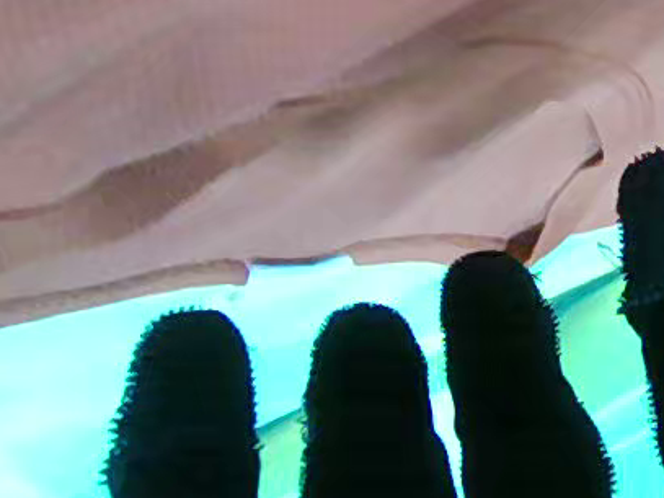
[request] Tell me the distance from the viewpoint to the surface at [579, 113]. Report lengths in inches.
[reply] That's 8.0 in.
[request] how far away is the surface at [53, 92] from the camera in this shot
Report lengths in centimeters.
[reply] Somewhere near 13.3 cm.
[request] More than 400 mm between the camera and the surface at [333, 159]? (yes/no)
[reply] No
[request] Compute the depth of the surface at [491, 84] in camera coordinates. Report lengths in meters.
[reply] It's roughly 0.176 m from the lens.
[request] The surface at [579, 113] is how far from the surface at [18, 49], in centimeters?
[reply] About 12.5 cm, straight-line.
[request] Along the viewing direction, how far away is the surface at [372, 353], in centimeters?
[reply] Approximately 12.4 cm.
